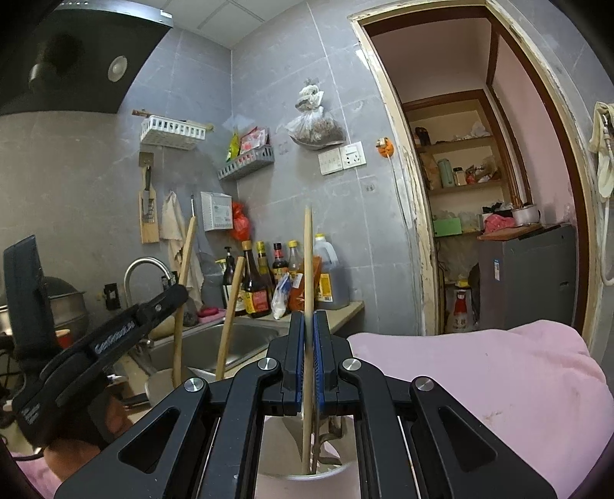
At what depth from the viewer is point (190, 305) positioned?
0.79 m

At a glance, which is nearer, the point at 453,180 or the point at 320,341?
the point at 320,341

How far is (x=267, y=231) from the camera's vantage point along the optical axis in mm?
999

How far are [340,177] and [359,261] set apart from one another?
11.91 inches

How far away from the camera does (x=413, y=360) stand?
13.23 inches

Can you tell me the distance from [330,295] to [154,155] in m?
0.84

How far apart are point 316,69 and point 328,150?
1.356 ft

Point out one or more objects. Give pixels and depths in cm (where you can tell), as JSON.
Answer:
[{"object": "metal cup", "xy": [160, 380], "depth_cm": 16.5}, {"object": "thin wooden stick", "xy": [307, 260]}, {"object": "white holder", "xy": [329, 475]}, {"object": "pink cloth", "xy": [479, 383], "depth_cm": 22.0}]

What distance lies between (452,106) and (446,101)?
3.04 inches

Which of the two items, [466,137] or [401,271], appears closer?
[401,271]

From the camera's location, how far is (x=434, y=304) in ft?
2.21

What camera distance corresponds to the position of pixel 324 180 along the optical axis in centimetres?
82.6

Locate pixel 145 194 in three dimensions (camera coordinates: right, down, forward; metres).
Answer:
(-0.564, -0.220, 0.679)

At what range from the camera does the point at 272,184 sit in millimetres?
958

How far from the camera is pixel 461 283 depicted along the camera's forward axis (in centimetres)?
155.2

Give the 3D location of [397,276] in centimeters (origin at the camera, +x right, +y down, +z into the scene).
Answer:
(30.4, 6.5, 72.9)

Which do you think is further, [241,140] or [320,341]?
[241,140]

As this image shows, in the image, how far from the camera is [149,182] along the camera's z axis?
688 millimetres
